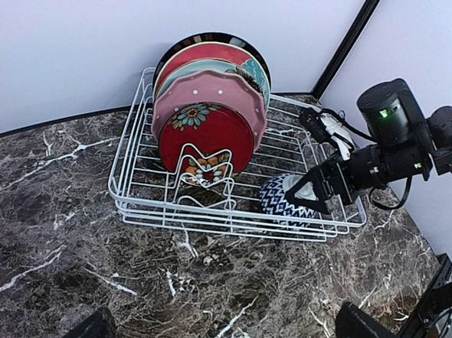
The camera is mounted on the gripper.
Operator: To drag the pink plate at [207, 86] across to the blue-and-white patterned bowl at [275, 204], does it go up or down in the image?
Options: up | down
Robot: down
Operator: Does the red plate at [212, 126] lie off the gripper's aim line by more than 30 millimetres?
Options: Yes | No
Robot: No
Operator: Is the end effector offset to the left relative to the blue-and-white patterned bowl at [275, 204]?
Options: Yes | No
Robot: Yes
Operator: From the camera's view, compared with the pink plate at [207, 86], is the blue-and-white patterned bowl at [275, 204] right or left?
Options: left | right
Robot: right
